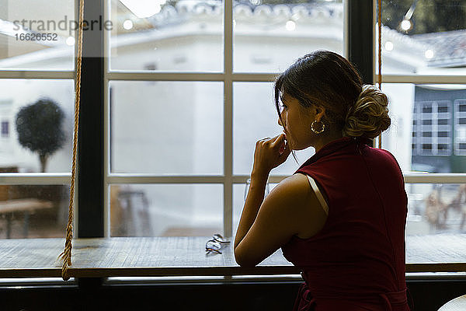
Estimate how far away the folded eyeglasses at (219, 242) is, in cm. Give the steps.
Edge pixels: (205, 243), (230, 243)
Actual size ~ 9.4 cm
Size in pixels = 230 - 205 = 25 px
Focal length ~ 490 px
Depth = focal length * actual size / size in pixels = 490 * 9.4 / 25 = 184.2 cm
